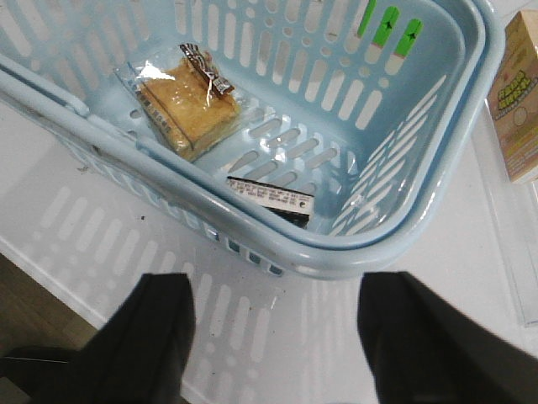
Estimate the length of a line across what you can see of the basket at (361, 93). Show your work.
Actual size ≈ 21.3 cm
Opposite edges: (60, 139), (465, 139)
Size in pixels = 465 - 60 = 405 px
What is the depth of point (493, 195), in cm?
42.9
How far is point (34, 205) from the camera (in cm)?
37.3
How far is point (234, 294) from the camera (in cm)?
36.0
